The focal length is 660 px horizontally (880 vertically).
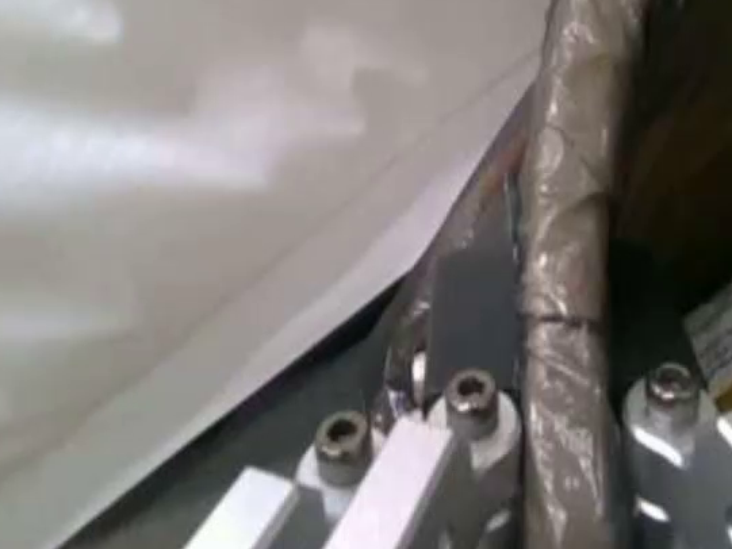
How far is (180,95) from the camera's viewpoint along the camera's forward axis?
0.23m

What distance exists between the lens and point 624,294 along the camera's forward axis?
11.5 cm

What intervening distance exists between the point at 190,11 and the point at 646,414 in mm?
181

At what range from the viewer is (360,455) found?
10.0 cm

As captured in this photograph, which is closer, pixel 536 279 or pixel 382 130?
pixel 536 279

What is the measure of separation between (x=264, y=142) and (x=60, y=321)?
88mm

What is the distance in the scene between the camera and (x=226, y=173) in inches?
10.01

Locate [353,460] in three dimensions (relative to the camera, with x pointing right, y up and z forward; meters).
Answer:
(-0.001, -0.020, 0.100)

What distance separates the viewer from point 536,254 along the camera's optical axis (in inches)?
3.95

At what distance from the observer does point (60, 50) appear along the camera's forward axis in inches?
8.62

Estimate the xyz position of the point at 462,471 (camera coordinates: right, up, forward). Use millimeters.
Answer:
(13, -20, 90)

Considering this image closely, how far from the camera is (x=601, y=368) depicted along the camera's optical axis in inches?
3.70

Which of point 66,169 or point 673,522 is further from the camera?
point 66,169

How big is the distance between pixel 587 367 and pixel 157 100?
7.16 inches

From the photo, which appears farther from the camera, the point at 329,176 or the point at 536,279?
the point at 329,176

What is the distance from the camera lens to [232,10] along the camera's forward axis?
0.23m

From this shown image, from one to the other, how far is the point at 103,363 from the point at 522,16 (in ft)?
0.64

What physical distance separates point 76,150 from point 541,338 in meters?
0.19

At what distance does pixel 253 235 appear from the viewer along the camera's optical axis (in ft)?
0.89

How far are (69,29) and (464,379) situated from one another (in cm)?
17.2

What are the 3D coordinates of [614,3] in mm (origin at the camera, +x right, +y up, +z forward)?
(41, 34, 102)
